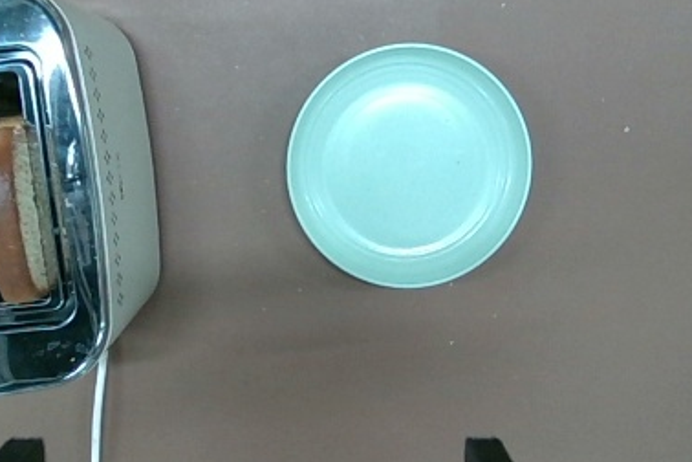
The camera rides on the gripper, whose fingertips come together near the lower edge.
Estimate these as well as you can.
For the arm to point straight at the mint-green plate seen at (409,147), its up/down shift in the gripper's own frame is 5.5 cm up.
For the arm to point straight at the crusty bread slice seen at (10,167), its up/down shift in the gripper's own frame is 5.2 cm up.
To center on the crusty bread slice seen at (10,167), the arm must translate left.
